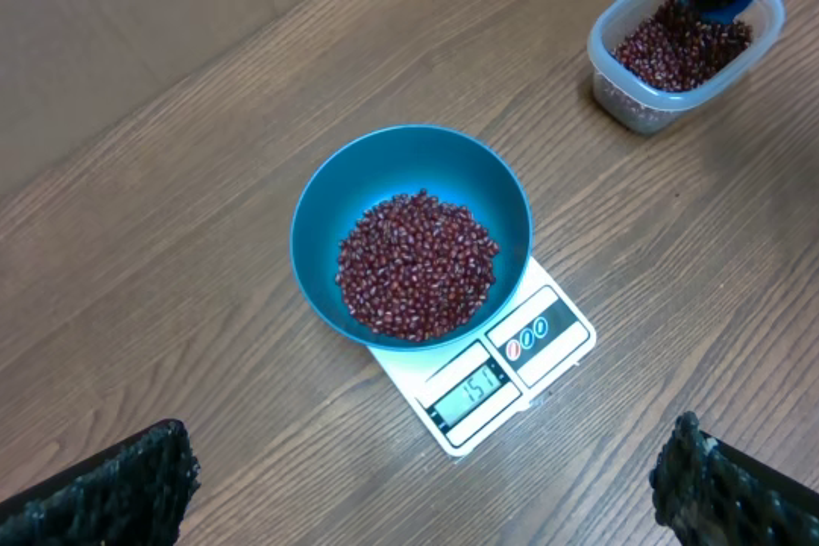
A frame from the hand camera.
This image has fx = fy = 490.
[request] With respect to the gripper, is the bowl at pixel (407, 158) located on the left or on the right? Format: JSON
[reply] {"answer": "left"}
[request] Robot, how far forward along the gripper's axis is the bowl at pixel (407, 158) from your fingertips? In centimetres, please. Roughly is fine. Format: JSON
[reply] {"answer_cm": 32}
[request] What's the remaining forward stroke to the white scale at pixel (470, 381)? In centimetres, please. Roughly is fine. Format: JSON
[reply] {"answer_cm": 24}
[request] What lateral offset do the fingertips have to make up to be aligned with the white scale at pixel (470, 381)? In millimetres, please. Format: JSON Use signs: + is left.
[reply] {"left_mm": -29}
